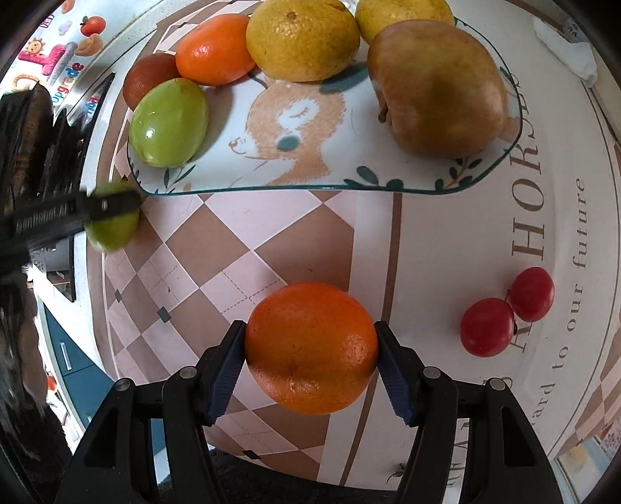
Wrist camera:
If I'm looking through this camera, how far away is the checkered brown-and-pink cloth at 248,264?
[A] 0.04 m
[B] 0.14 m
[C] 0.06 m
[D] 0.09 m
[B]
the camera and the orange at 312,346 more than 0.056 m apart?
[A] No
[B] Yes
[B]
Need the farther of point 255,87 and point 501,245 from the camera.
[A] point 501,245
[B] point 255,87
[B]
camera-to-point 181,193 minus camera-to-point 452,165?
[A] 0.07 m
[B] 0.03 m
[B]
